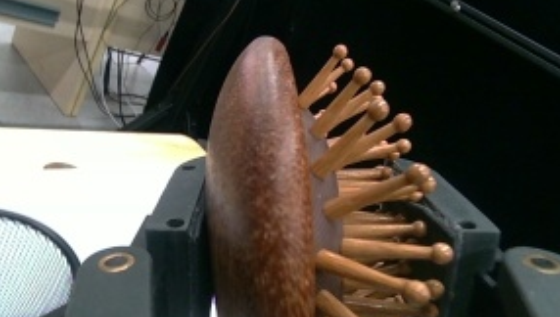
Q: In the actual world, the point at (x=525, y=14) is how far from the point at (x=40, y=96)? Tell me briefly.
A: My estimate is 162 centimeters.
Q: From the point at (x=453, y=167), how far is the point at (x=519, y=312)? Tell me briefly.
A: My estimate is 119 centimeters.
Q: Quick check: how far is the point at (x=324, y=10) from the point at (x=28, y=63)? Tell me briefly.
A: Just about 125 centimeters.
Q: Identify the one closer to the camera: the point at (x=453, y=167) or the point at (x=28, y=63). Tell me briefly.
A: The point at (x=453, y=167) is closer.
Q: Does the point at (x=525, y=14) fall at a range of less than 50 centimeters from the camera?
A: No
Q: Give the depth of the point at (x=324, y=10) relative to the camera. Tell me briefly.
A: Close to 141 centimeters.
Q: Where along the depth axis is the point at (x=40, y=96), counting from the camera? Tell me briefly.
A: I'd estimate 160 centimeters.
